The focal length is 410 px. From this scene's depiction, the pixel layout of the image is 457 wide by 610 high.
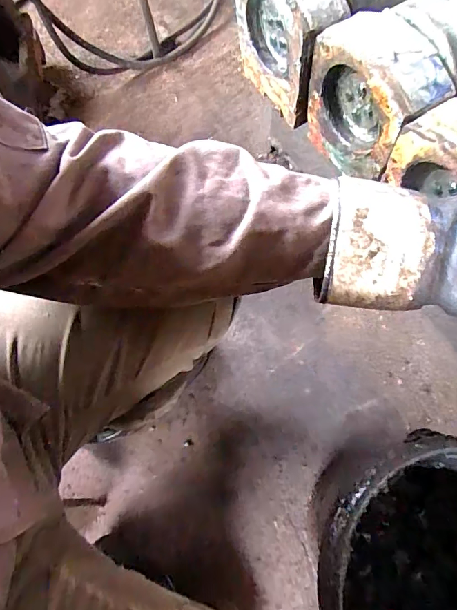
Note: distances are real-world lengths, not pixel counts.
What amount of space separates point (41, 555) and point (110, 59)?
101.9 cm

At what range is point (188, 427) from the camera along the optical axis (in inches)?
30.82

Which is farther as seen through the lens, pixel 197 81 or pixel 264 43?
pixel 197 81

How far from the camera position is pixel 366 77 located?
422 millimetres

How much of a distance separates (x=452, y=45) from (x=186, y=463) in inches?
28.97

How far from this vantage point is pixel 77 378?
0.393 m

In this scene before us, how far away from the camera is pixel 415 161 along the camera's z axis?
0.426 metres

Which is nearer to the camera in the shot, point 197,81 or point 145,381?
point 145,381

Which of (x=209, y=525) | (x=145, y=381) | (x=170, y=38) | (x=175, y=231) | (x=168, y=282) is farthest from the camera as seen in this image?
(x=170, y=38)

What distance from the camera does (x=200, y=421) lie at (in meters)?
0.786

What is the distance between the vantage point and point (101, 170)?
290 millimetres

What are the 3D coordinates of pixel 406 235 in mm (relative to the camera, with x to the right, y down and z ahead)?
(133, -53, 301)

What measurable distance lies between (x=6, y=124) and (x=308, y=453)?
69.8 centimetres

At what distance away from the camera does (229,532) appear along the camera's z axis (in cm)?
73.0

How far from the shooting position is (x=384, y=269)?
1.020ft

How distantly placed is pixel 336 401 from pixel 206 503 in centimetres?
30.0

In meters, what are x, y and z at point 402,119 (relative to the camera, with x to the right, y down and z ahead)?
(0.181, -0.196, 0.410)

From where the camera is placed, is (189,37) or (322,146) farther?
(189,37)

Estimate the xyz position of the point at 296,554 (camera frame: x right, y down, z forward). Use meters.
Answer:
(0.114, 0.414, 0.713)

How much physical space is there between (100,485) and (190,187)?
2.156 feet

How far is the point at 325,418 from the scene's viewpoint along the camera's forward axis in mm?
779

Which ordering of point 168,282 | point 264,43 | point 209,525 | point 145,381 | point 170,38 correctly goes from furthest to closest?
1. point 170,38
2. point 209,525
3. point 264,43
4. point 145,381
5. point 168,282

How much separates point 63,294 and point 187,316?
110 mm
